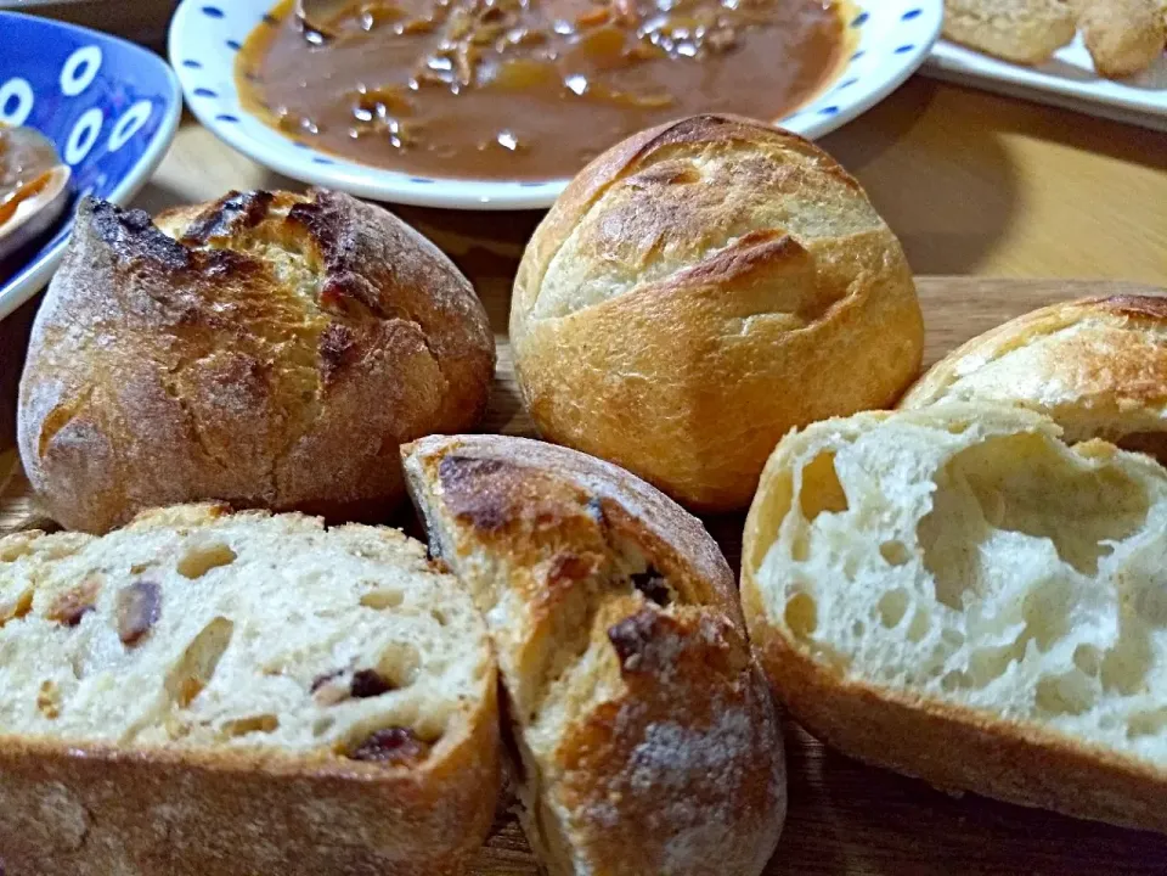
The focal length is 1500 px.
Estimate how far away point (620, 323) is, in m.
0.288
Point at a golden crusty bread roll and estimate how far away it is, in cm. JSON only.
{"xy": [244, 358], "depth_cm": 28.2}
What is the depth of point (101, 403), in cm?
28.3
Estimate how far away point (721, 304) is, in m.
0.283
